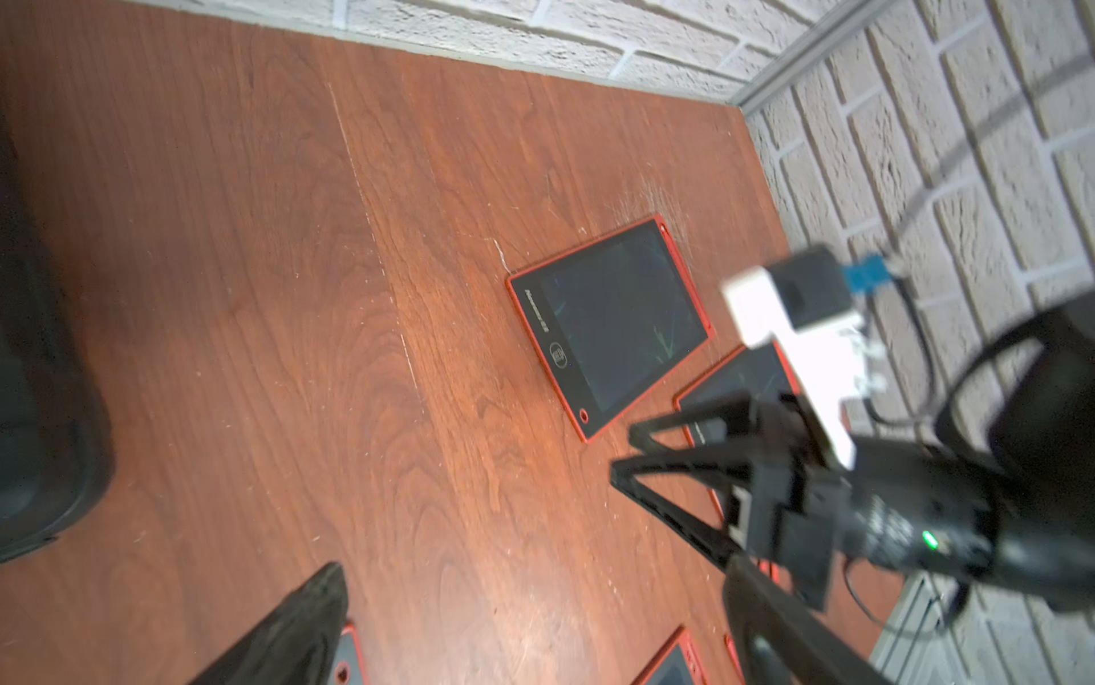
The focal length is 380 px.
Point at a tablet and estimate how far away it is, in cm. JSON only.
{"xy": [610, 310], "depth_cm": 35.7}
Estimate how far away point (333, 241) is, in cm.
25.0
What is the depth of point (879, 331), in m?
0.544
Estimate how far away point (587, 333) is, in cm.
33.9
